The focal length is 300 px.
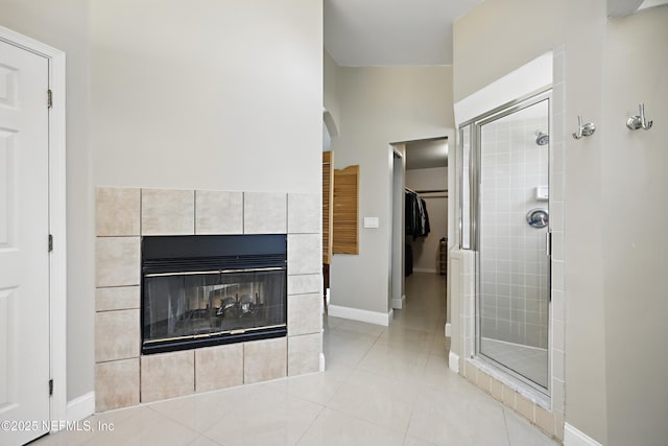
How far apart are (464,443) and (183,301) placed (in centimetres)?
190

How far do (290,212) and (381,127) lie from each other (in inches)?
75.0

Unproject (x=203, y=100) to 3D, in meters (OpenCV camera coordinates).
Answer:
(-0.89, -0.83, 2.05)

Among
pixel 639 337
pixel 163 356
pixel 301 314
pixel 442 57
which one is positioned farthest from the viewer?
pixel 442 57

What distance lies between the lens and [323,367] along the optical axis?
7.91ft

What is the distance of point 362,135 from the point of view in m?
3.72

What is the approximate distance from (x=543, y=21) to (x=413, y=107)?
175 cm

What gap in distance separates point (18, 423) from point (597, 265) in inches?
118

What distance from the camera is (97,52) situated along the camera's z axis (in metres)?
1.82

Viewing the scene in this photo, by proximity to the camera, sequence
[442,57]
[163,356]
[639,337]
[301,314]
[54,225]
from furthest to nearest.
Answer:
[442,57] > [301,314] > [163,356] > [54,225] > [639,337]

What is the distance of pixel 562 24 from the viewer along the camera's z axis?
1598 millimetres

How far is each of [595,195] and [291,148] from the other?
185cm

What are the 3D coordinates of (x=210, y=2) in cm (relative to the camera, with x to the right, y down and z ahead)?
(-84, -150, 205)

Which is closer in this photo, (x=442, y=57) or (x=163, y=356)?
(x=163, y=356)

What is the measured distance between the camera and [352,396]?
80.7 inches

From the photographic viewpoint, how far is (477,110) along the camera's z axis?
7.65ft

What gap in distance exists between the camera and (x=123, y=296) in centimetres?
188

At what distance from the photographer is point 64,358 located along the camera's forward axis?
1.69 meters

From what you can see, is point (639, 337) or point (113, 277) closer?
point (639, 337)

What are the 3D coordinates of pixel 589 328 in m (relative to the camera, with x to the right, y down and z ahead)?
(1.24, 0.51, 1.46)

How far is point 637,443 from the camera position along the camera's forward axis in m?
1.37

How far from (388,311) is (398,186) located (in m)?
1.66

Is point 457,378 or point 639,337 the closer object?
point 639,337
